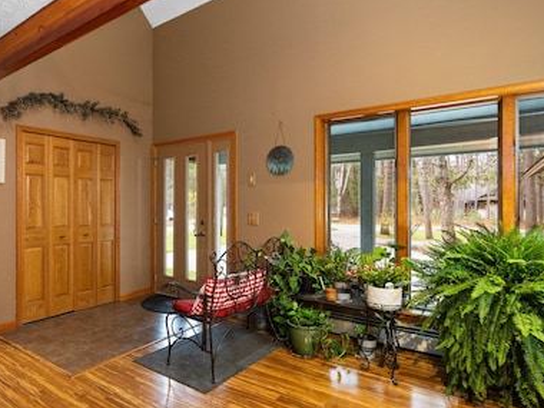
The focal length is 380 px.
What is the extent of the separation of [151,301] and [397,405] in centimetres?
307

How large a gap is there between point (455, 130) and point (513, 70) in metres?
0.55

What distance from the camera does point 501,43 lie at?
3176 millimetres

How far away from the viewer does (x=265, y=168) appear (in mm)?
4105

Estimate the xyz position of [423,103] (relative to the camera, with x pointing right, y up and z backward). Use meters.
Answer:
(1.22, 0.83, -3.41)

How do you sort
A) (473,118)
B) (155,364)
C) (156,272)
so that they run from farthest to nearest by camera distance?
(156,272) > (473,118) > (155,364)

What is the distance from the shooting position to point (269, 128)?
161 inches

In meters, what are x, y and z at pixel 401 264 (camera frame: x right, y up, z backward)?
(1.04, -0.51, -3.35)

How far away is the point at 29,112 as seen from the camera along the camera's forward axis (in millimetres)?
3551

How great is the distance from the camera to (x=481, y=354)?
242cm

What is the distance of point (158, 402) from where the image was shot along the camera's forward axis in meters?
2.30

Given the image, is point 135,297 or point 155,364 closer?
point 155,364

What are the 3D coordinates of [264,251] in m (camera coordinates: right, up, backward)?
(-0.12, -0.51, -4.03)

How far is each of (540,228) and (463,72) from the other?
1.39 metres

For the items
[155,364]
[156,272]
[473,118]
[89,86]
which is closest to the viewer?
[155,364]

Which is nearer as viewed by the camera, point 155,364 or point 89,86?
point 155,364

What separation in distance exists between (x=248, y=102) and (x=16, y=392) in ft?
11.2

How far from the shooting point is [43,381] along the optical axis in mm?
2433

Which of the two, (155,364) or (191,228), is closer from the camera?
(155,364)

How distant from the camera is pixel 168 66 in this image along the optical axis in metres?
4.89

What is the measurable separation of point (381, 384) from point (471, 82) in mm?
2404

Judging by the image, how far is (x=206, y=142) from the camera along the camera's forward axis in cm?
450

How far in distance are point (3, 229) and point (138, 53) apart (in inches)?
113
